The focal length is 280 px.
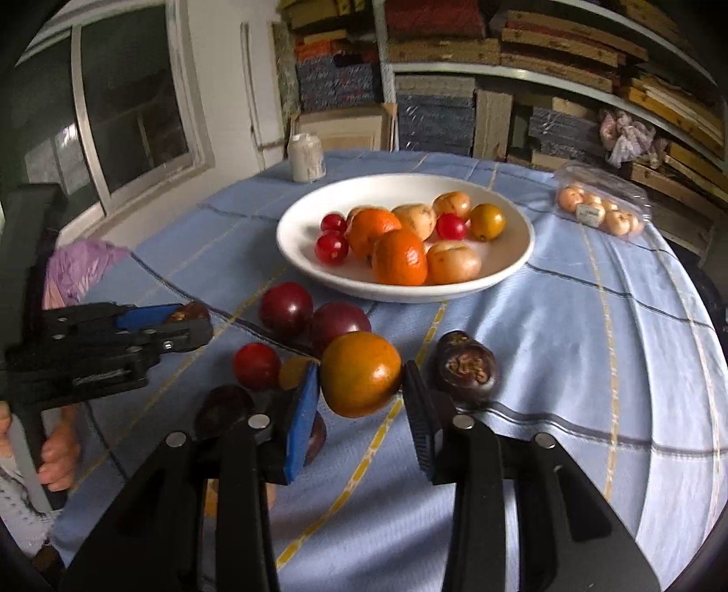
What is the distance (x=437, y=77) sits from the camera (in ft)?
3.191

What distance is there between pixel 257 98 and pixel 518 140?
1.405 metres

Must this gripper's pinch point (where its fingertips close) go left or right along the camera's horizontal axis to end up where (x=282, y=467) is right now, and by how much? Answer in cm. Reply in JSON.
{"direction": "left", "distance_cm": 2.2}

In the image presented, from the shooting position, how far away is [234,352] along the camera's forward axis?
19.9 cm

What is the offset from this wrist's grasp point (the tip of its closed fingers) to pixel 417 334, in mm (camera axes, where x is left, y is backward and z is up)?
(-40, -67, 12)

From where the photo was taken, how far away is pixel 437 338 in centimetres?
19.1

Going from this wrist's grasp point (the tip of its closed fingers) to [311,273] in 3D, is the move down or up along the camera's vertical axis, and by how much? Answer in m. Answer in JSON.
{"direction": "up", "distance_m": 0.056}

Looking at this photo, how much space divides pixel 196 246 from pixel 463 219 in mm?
349

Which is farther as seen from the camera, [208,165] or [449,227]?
[208,165]

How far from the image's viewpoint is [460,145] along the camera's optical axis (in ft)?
3.774

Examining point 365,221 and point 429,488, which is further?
point 365,221

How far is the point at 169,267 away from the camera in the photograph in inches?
12.33

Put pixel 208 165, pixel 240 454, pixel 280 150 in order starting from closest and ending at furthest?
pixel 240 454
pixel 208 165
pixel 280 150

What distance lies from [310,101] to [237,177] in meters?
0.659

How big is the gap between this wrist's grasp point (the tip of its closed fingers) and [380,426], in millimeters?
41

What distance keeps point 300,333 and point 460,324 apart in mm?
118

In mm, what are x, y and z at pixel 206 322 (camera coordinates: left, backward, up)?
(101, -165, -15)

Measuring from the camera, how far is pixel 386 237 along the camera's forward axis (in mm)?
194

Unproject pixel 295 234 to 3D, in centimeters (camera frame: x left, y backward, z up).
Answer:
(6.6, -28.0, 6.8)

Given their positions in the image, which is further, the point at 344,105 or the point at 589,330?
the point at 344,105

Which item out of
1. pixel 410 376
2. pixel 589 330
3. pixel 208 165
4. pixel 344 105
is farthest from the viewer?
pixel 344 105

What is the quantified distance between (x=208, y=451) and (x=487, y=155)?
1446 mm

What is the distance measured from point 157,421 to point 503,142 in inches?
57.95

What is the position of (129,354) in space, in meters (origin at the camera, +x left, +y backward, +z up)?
(0.107, -0.095, -0.025)

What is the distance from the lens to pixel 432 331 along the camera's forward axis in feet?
0.644

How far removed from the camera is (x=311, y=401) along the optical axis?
0.103m

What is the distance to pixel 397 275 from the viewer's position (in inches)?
7.39
